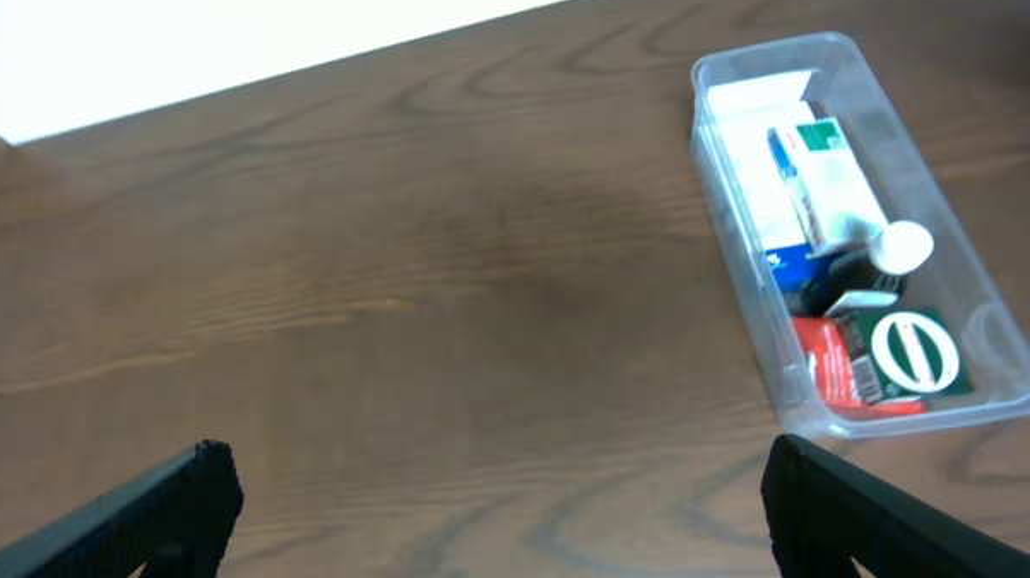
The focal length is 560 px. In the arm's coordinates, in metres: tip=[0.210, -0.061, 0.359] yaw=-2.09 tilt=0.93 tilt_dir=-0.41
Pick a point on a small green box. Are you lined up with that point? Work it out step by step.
Small green box: at (902, 349)
Where the gripper would land if lowered straight down: (552, 529)
Gap right in the picture ≈ 0.246 m
Gap up in the picture ≈ 0.110 m
Picture right, in the arm's axes = (cos(yaw), sin(yaw)) = (cos(-2.09), sin(-2.09)) = (-0.496, -0.868)
Picture up, in the arm's axes = (-sin(yaw), cos(yaw)) = (0.868, -0.496)
Move = gap right × picture right + gap up × picture up = 0.246 × (-0.496, -0.868) + 0.110 × (0.868, -0.496) = (-0.027, -0.268) m
New position = tip + move = (0.210, -0.061) + (-0.027, -0.268) = (0.183, -0.329) m
Length of the move = √((-0.027)² + (-0.268)²) = 0.269 m
Lined up (within 0.02 m)? 0.269 ≥ 0.02, so no
